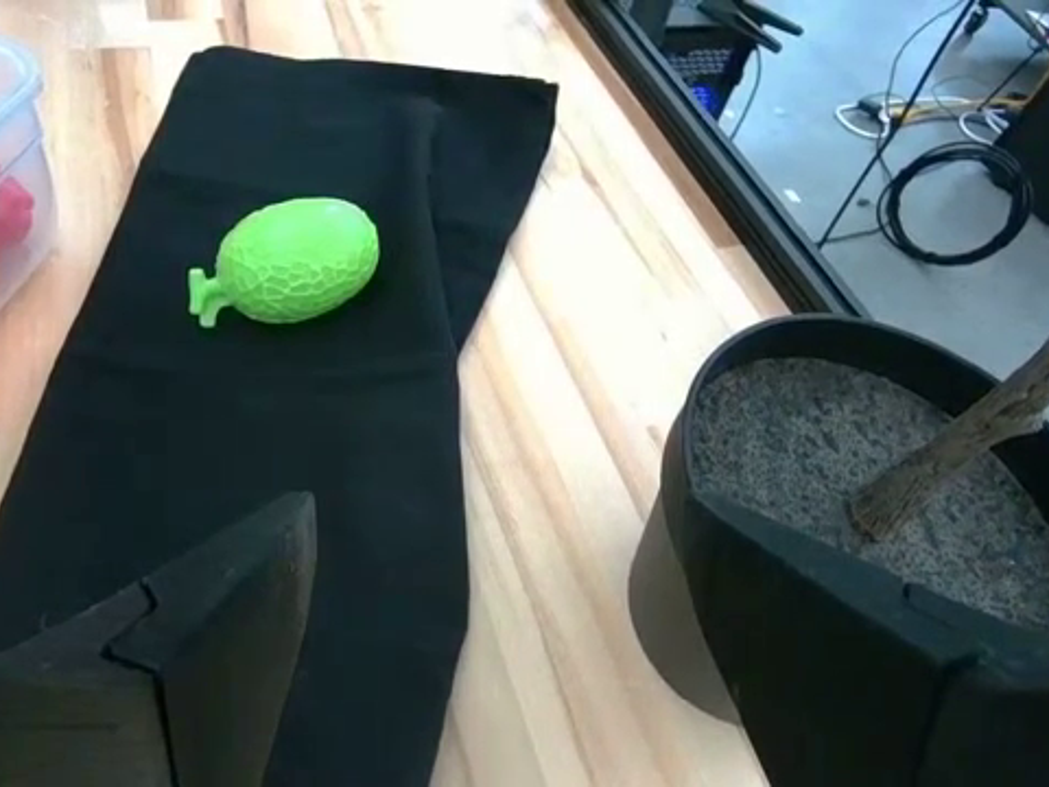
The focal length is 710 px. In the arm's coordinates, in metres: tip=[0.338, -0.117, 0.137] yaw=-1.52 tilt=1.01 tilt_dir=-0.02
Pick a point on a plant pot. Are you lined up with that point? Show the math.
Plant pot: pixel (886, 525)
Spot straight below the gripper: (424, 732)
Offset right in the image ≈ 0.114 m
Offset up in the image ≈ 0.036 m
Image right, in the arm's axes = (cos(yaw), sin(yaw)) = (cos(-1.52), sin(-1.52)) = (0.051, -0.999)
Image up, in the arm's axes = (-sin(yaw), cos(yaw)) = (0.999, 0.051)
Move = offset right * image right + offset up * image up = 0.114 * (0.051, -0.999) + 0.036 * (0.999, 0.051) = (0.042, -0.112) m
New position = tip + move = (0.338, -0.117) + (0.042, -0.112) = (0.380, -0.229) m
Distance to move = sqrt(0.042^2 + (-0.112)^2) = 0.120 m
Lined up (within 0.02 m)? 0.120 >= 0.02, so no
